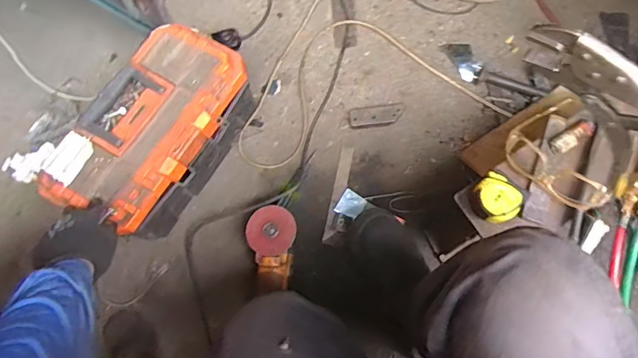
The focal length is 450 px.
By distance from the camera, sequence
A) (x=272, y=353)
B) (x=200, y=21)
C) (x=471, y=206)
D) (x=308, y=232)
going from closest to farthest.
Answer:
(x=272, y=353)
(x=471, y=206)
(x=308, y=232)
(x=200, y=21)

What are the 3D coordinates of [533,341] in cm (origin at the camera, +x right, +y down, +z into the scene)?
(15.8, 12.0, 32.3)

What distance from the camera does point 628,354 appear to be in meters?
0.31

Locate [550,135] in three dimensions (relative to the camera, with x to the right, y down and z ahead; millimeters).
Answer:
(360, -68, 666)

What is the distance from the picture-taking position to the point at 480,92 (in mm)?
972

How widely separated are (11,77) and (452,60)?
959mm

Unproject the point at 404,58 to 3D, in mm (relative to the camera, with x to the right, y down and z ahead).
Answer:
(200, -281, 1013)

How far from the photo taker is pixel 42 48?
41.87 inches

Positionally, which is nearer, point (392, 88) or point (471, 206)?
point (471, 206)

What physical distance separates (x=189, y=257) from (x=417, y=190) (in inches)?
18.91

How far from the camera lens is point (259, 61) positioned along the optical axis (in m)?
1.06

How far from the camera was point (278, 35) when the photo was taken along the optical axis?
3.550 feet

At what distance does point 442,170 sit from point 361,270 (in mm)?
296

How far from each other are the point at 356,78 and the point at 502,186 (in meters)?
0.51

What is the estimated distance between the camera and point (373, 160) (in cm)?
96.2

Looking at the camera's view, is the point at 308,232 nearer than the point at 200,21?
Yes

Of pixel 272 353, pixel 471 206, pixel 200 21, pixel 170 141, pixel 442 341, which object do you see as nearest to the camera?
pixel 442 341

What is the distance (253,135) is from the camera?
39.32 inches

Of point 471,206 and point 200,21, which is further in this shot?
point 200,21

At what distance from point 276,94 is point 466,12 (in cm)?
49.8

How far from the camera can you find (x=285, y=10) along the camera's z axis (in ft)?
3.64

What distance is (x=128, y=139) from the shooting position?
801 mm

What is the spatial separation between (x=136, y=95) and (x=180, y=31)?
15.1 cm
